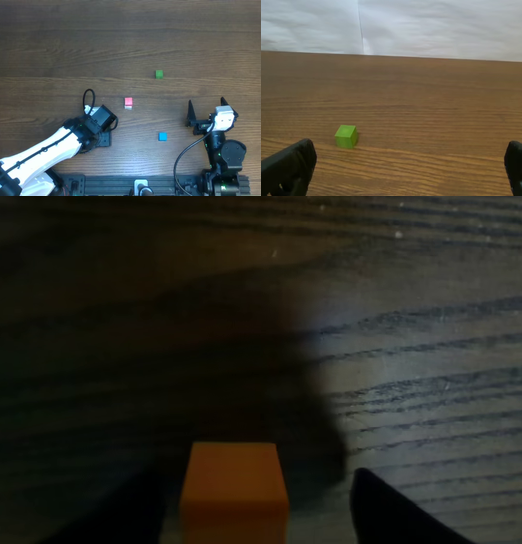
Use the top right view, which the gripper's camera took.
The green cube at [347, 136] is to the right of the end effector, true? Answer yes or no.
no
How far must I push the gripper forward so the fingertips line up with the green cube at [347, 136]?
I'd say 14.0 centimeters.
